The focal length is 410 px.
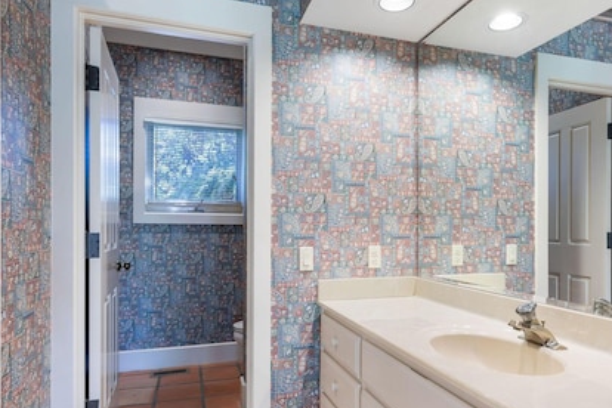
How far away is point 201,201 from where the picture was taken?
3509mm

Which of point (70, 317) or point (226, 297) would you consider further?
point (226, 297)

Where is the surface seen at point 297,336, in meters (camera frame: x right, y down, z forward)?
(-0.04, 0.65, 1.98)

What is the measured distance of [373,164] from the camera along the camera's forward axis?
2107mm

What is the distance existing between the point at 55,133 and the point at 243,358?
174 cm

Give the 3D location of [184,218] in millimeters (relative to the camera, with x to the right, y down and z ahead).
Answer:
(-973, 125, 3390)

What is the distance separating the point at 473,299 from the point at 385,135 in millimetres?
925

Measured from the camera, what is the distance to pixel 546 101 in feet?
4.88

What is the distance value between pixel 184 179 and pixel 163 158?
0.74 ft

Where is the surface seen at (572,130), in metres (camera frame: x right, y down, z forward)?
(0.90, -0.24, 1.37)

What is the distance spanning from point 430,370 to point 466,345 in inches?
16.7

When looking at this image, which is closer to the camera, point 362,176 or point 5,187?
point 5,187

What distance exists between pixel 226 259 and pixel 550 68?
2.77m

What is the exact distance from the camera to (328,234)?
6.65 feet

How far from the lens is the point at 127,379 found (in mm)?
3134

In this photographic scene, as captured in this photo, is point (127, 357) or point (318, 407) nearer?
point (318, 407)

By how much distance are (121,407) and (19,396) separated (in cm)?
143

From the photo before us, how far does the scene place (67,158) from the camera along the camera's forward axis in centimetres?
178

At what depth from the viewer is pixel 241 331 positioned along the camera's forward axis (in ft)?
9.23

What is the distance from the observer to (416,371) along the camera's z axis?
1114mm

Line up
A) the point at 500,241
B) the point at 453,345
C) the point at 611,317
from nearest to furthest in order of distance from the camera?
1. the point at 611,317
2. the point at 453,345
3. the point at 500,241

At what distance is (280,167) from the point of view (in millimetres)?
1984

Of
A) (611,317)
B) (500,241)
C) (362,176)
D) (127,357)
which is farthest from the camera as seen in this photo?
(127,357)
